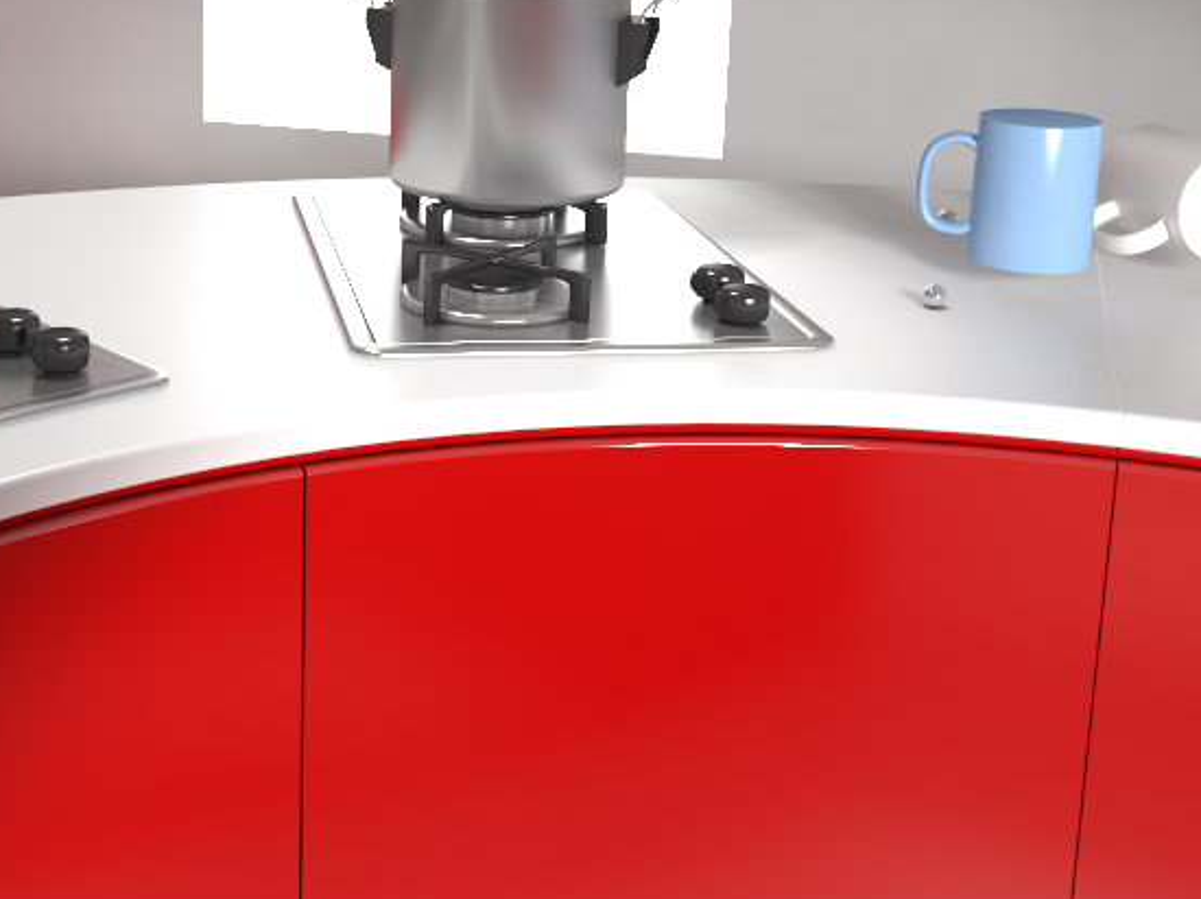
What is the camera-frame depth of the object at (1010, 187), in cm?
131.8
